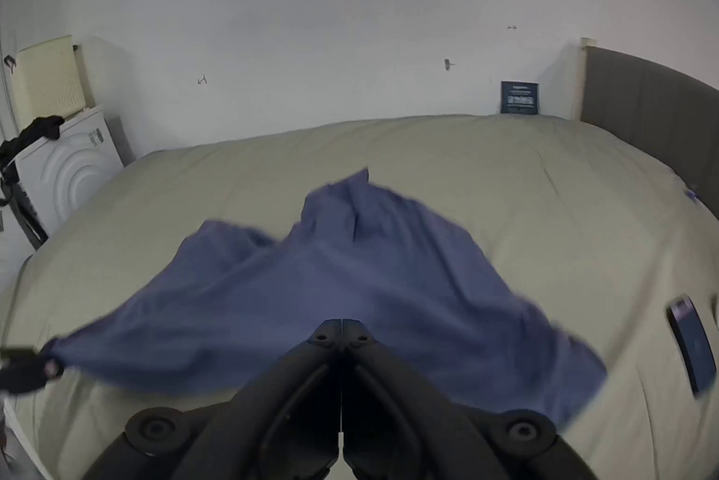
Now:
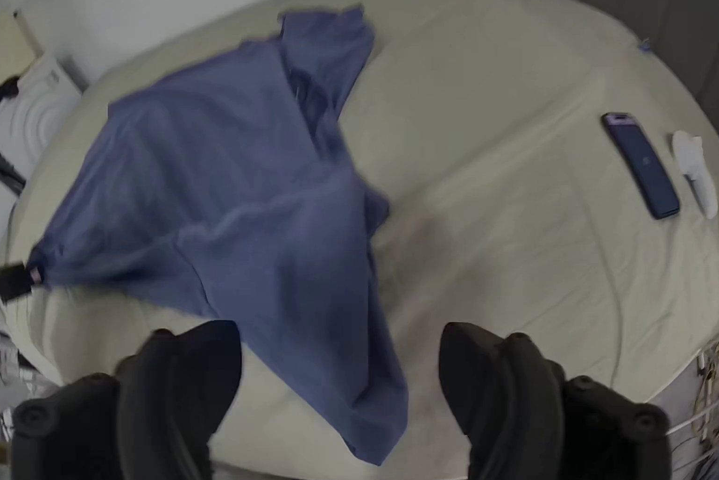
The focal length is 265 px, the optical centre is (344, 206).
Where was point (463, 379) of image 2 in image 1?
on the gripper
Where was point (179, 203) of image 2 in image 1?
hidden
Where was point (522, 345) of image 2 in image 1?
on the gripper
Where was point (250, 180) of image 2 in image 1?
hidden
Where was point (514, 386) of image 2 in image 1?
on the gripper
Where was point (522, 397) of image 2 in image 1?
on the gripper
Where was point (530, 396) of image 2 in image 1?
on the gripper
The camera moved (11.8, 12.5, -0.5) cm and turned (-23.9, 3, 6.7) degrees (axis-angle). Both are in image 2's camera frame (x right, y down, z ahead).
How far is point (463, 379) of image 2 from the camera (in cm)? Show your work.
Same point in image 1: it moves with the camera, so can't triangulate
Depth by eye ≈ 7.8 cm
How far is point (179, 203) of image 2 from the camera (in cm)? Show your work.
Same point in image 1: hidden, so can't triangulate
Depth by eye ≈ 26.1 cm
